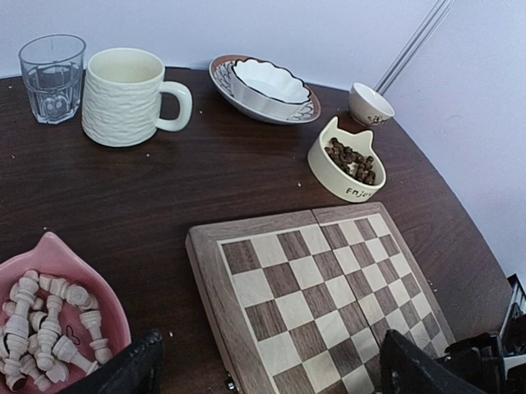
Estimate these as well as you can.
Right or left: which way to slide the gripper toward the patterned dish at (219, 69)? left
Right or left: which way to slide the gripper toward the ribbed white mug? left
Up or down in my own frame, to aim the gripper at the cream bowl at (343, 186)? down
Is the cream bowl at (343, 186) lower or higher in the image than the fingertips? higher
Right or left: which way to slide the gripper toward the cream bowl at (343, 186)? right
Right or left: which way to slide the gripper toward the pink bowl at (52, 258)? left
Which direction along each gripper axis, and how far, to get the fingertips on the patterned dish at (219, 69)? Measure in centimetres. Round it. 9 left, 12 up and 40 forward
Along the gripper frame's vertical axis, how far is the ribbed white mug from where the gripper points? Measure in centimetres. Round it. 8 up
